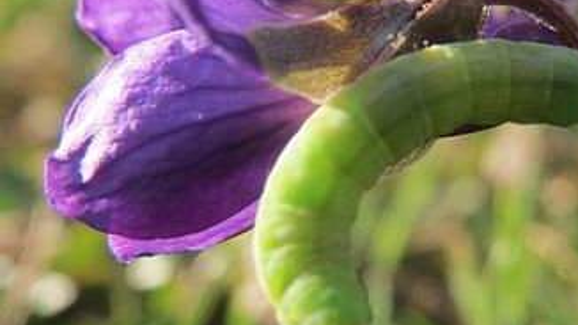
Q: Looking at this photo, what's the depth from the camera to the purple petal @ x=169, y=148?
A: about 9.5 centimetres
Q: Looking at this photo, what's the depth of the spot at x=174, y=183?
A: about 9.6 centimetres
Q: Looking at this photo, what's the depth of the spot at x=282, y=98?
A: about 9.5 centimetres
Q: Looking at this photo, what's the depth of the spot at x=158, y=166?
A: about 9.6 centimetres
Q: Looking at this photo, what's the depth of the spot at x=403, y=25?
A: about 9.6 centimetres
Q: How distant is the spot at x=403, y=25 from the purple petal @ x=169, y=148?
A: about 1.2 centimetres
